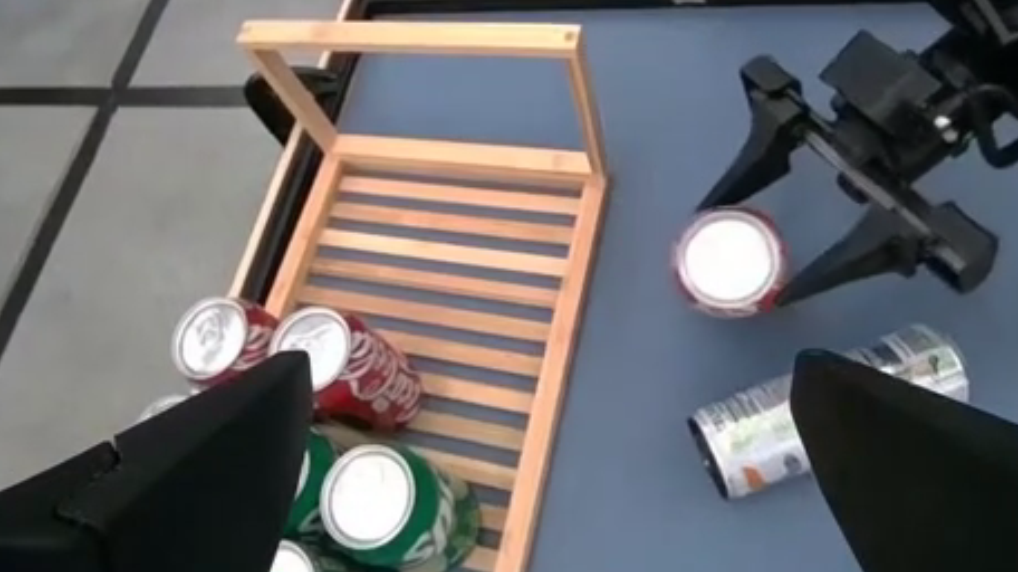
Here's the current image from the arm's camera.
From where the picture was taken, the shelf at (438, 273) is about 22.7 inches away.
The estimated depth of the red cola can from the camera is 17.2 inches.
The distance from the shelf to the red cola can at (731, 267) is 9.2 inches.
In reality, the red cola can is 2.6 inches wide.
